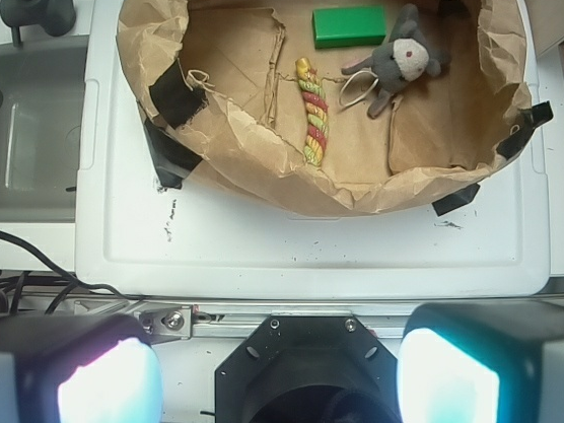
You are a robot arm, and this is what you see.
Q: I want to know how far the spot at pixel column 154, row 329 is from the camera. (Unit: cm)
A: 27.1
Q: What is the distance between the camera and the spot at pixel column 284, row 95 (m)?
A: 0.289
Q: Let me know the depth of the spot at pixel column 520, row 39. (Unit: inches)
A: 7.7
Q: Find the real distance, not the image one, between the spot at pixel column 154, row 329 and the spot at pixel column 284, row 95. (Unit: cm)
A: 22.7
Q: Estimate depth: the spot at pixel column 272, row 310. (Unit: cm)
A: 27.9
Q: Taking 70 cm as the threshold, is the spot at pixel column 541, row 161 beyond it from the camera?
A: No.
